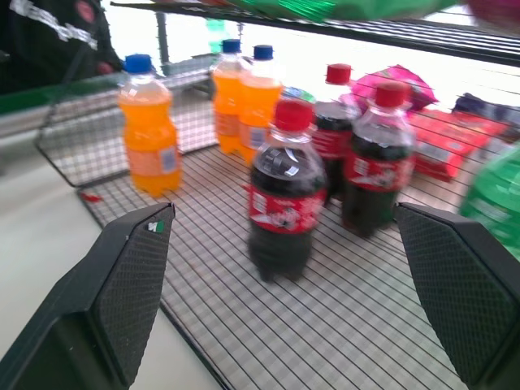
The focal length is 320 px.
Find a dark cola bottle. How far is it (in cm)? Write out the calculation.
Pixel: (378, 170)
Edge pixels: (361, 235), (400, 82)
Size in pixels = √((400 - 361)² + (235 - 82)²) = 158 px
True size ≈ 15.9 cm
Distance from the camera = focal length × true size / size in pixels = 320 × 15.9 / 158 = 32.2 cm
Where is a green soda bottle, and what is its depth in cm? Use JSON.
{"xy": [491, 202], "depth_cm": 23.5}
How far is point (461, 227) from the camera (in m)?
0.073
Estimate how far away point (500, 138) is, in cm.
48.2
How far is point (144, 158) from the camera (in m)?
0.363
